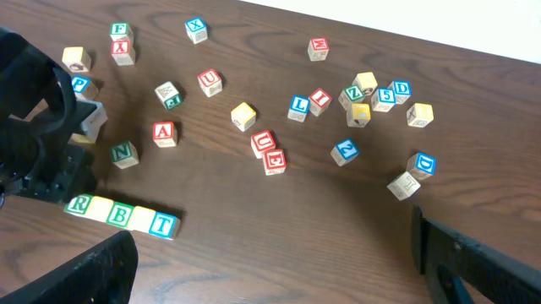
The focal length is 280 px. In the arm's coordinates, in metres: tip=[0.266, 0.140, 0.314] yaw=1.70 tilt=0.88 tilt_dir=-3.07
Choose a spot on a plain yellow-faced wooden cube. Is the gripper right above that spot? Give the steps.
Plain yellow-faced wooden cube: at (141, 219)
Going straight down, the gripper lands at: (252, 273)
Offset right in the picture ≈ -0.154 m
Offset up in the picture ≈ 0.066 m
Picture right, in the arm's axes = (cos(yaw), sin(yaw)) = (cos(1.70), sin(1.70)) = (-0.129, 0.992)
Picture up, in the arm's axes = (-sin(yaw), cos(yaw)) = (-0.992, -0.129)
Move = offset right × picture right + offset up × picture up = -0.154 × (-0.129, 0.992) + 0.066 × (-0.992, -0.129) = (-0.046, -0.161) m
New position = tip + move = (0.266, 0.140) + (-0.046, -0.161) = (0.220, -0.021) m
Distance to move = √((-0.046)² + (-0.161)²) = 0.167 m
Lined up (within 0.02 m)? 0.167 ≥ 0.02, so no
